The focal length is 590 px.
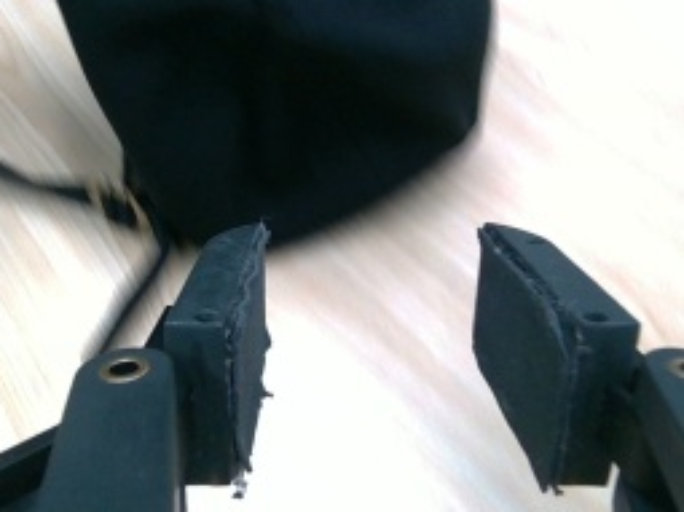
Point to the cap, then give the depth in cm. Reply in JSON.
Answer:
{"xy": [280, 60], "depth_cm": 19.3}

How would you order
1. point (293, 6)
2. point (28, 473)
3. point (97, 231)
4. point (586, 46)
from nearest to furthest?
point (28, 473), point (293, 6), point (97, 231), point (586, 46)

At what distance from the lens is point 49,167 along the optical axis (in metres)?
0.257

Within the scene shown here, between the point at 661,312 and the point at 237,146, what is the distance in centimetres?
17.4

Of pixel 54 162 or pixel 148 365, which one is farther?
pixel 54 162

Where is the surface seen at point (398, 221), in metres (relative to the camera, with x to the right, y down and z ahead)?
(0.024, -0.015, 0.252)

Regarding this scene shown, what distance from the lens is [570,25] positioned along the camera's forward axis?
1.237 feet

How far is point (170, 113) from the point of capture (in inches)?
7.71

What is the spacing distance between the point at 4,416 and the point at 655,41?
15.95 inches

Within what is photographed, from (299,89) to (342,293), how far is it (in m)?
0.078

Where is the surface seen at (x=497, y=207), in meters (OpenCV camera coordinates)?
(0.069, -0.022, 0.262)

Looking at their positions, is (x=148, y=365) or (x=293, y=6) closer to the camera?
(x=148, y=365)

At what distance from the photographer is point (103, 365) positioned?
0.070 meters

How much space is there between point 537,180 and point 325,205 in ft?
0.350

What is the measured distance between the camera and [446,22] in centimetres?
21.8

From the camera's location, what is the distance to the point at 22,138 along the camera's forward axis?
26.9cm

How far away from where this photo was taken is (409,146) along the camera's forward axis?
24.2cm

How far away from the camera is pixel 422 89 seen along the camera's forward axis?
0.721 ft
